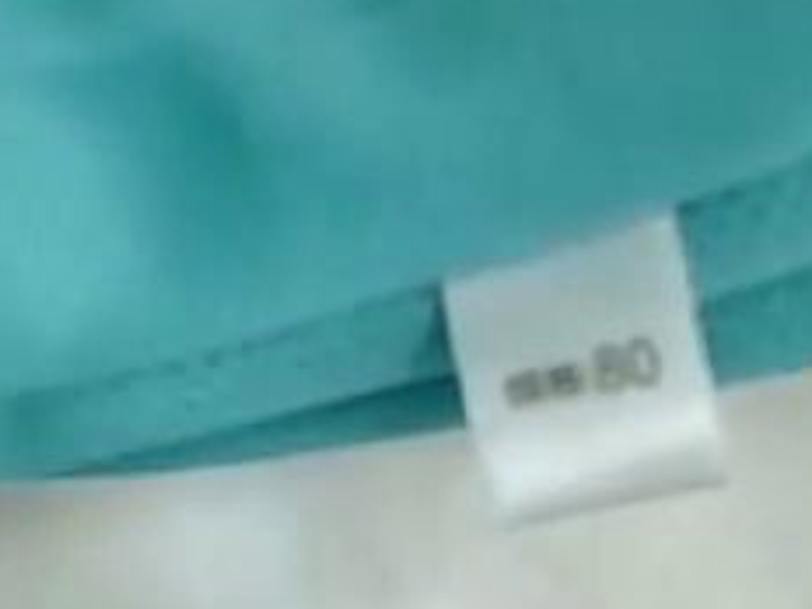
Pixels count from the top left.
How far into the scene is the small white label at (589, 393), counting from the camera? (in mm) 106 millimetres
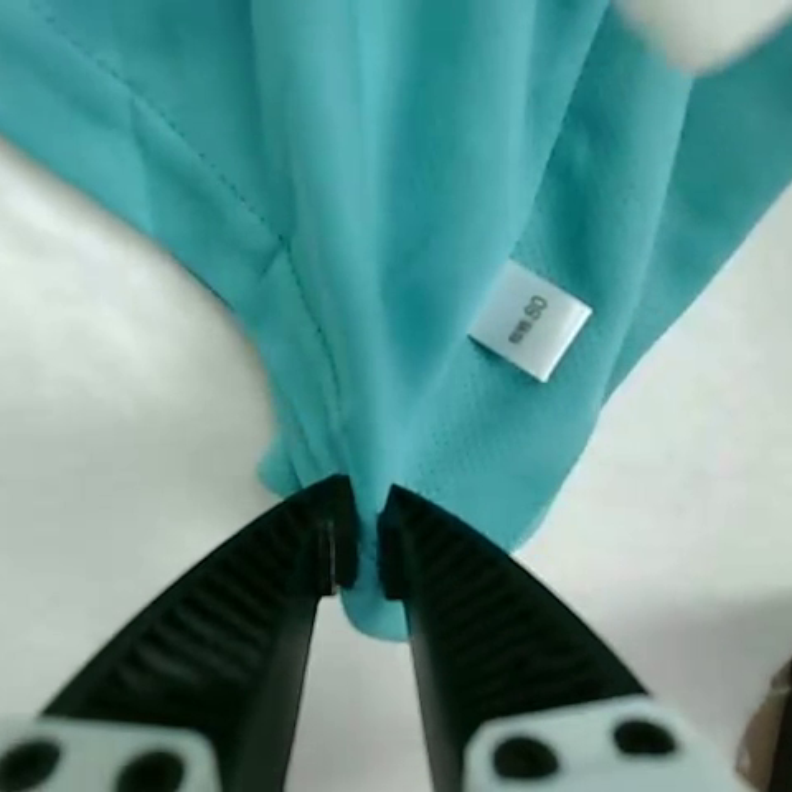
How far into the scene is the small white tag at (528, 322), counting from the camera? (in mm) 143 millimetres
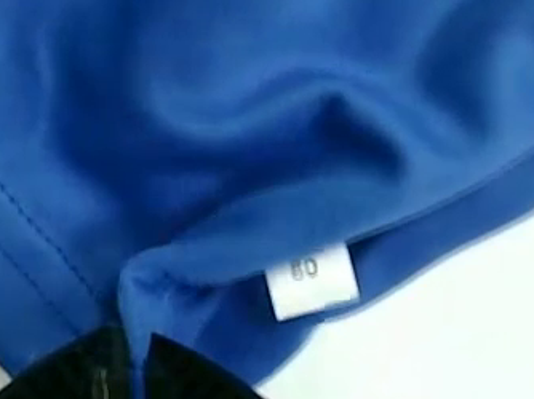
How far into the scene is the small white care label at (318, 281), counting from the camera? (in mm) 127 millimetres
